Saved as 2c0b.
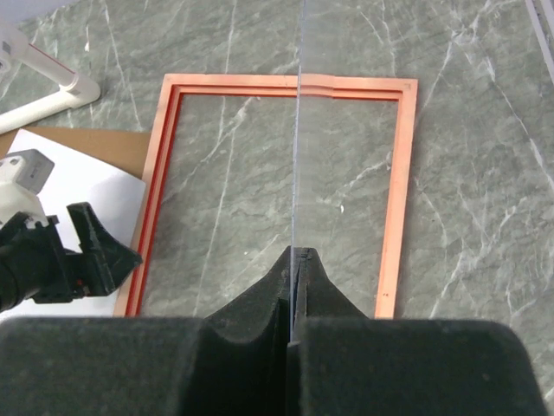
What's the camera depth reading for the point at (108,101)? Roughly 57.6cm.
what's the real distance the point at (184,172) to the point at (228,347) Roughly 49.0cm.
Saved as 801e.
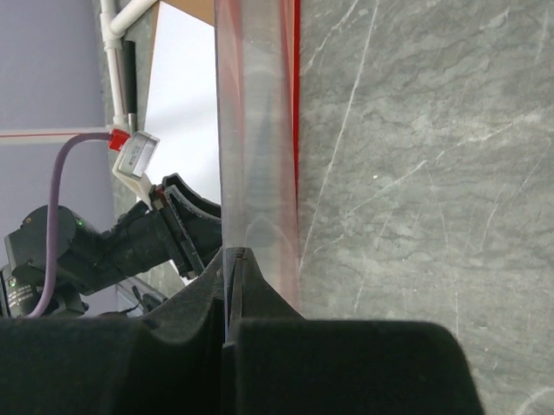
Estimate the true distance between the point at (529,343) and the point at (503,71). Roughly 18.0cm.
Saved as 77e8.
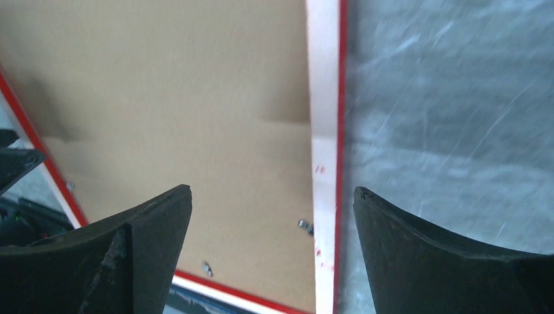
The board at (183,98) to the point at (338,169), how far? Roughly 12.5cm.
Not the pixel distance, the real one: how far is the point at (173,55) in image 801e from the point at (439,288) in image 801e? Roughly 47.5cm.
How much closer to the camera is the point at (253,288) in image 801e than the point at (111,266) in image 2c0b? 33.6cm.
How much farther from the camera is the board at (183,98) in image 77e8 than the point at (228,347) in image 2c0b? 16.8cm.
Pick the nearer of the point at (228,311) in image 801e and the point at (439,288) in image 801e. The point at (228,311) in image 801e.
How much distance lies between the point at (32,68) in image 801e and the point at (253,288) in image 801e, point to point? Roughly 89.2cm.
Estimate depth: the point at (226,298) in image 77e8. Roughly 31.7cm.
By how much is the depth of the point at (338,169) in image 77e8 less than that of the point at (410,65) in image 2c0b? 25.6cm.
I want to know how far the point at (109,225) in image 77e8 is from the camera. Roughly 9.0cm.
